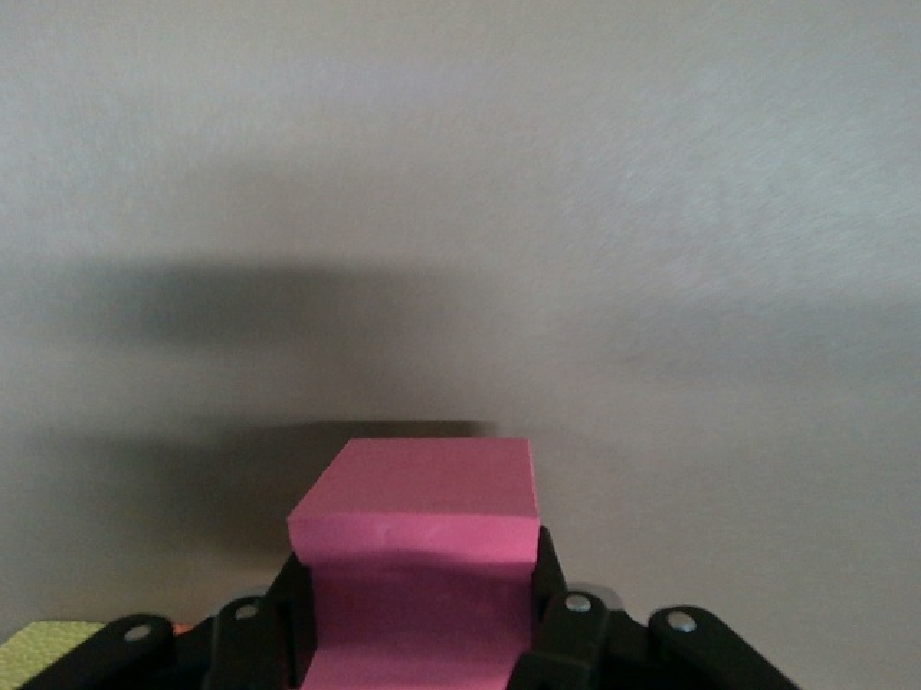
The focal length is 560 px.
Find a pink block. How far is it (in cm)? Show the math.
Position in the image: (413, 532)
Edge pixels: (307, 564), (533, 564)
Size in pixels = 533 − 307 = 226 px
Physical size ≈ 5.4 cm
Depth = focal length × physical size / size in pixels = 560 × 5.4 / 226 = 13.4 cm
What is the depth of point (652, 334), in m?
0.202
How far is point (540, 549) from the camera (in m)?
0.141
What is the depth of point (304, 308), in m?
0.208
